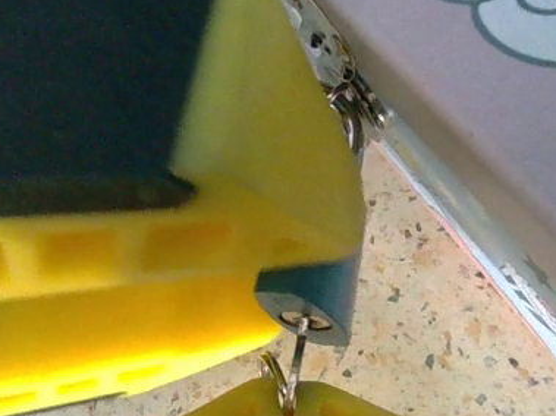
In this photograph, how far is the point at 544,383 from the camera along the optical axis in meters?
0.12

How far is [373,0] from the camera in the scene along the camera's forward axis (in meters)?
0.08

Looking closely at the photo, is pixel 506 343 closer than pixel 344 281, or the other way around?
pixel 344 281

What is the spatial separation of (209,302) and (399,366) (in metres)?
0.05

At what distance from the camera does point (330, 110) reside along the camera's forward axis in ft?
0.26

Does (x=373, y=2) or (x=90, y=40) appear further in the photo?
(x=373, y=2)

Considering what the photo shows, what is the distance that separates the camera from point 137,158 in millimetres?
48

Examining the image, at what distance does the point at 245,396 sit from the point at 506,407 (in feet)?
0.21

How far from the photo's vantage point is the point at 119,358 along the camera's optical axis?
0.10 meters

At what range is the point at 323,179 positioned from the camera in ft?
0.24

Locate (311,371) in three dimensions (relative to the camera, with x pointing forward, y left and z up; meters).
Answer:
(0.137, -0.008, -0.039)

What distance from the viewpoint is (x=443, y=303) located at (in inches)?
5.20

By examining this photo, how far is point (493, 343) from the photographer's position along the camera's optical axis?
0.408ft

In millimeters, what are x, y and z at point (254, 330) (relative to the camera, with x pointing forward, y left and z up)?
(103, 4, -22)

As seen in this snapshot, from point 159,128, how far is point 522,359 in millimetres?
102

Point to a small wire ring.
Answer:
(276,372)
